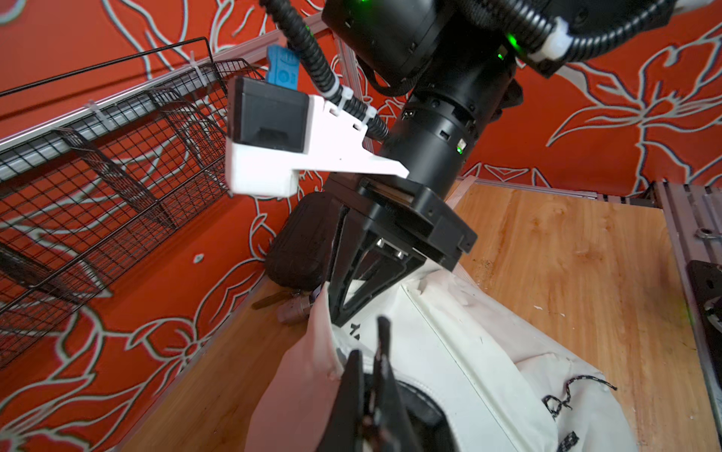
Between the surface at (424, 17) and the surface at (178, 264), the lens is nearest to the surface at (424, 17).
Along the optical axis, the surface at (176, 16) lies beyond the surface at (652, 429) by 88 mm.
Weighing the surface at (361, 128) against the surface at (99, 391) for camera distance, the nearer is the surface at (361, 128).
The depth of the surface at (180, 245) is 460 mm.
